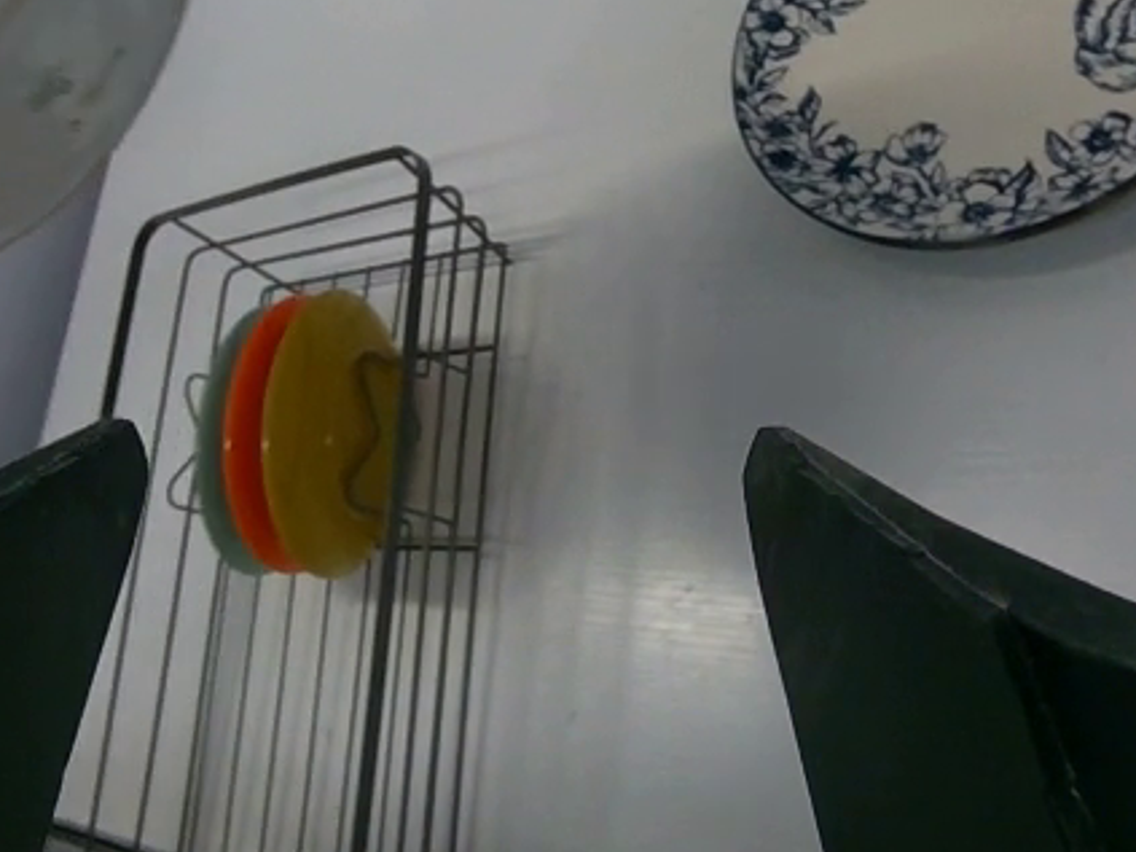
[INFO] the yellow-rimmed plate located at (334, 388) measured length (m): 0.140
[INFO] nearer item, the blue-patterned plate located at (1027, 1) vs the yellow-rimmed plate located at (334, 388): blue-patterned plate
[INFO] the dish rack range from camera (m): 0.593
[INFO] point-to-point distance the yellow-rimmed plate located at (334, 388)–the orange plate located at (245, 409) (m): 0.045
